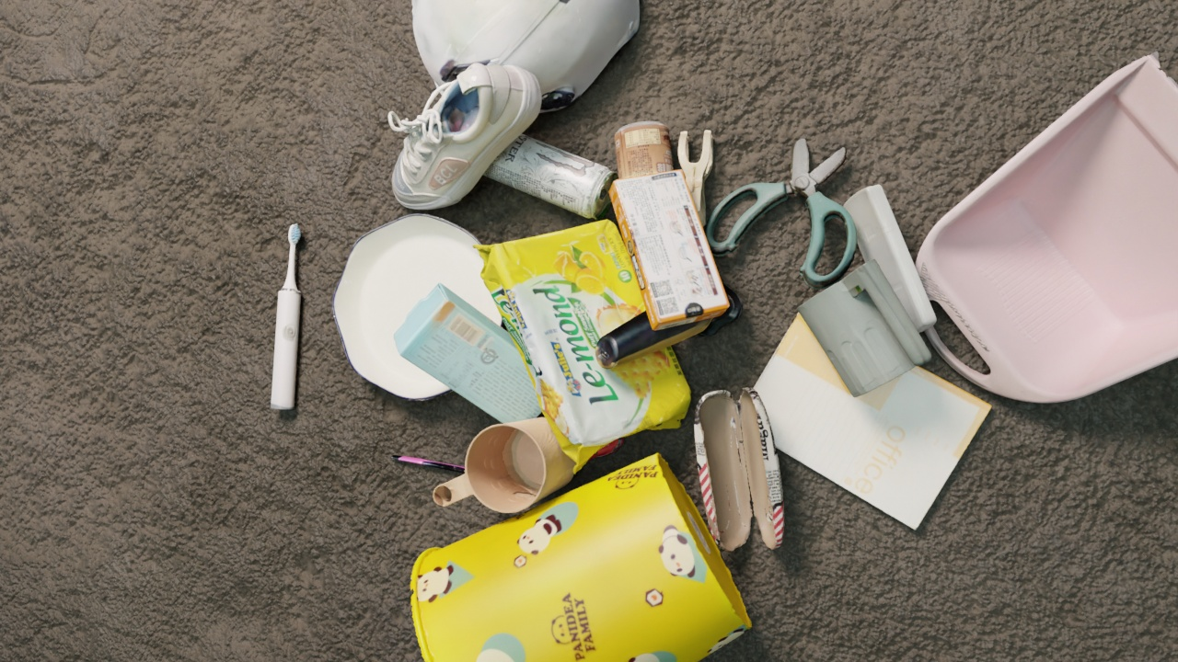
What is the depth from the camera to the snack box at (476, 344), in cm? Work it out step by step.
Opposite edges: (407, 314), (540, 412)
True span parallel to the image plane ≈ 17.2 cm
Apparent span = √((540 - 407)² + (412 - 314)²) = 165 px
Focal length ≈ 840 px
Depth = focal length · true span / apparent span = 840 · 17.2 / 165 = 87.6 cm
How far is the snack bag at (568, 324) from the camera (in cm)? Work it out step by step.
Opposite edges: (542, 234), (632, 434)
True span parallel to the image plane ≈ 22.4 cm
Apparent span = √((632 - 542)² + (434 - 234)²) = 219 px
Depth = focal length · true span / apparent span = 840 · 22.4 / 219 = 85.9 cm
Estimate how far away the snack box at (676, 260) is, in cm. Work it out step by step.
Opposite edges: (644, 176), (692, 322)
True span parallel to the image plane ≈ 15.0 cm
Apparent span = √((692 - 644)² + (322 - 176)²) = 154 px
Depth = focal length · true span / apparent span = 840 · 15.0 / 154 = 81.8 cm
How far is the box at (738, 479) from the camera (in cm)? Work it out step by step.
Opposite edges: (718, 389), (738, 548)
True span parallel to the image plane ≈ 15.9 cm
Apparent span = √((738 - 718)² + (548 - 389)²) = 160 px
Depth = focal length · true span / apparent span = 840 · 15.9 / 160 = 83.5 cm
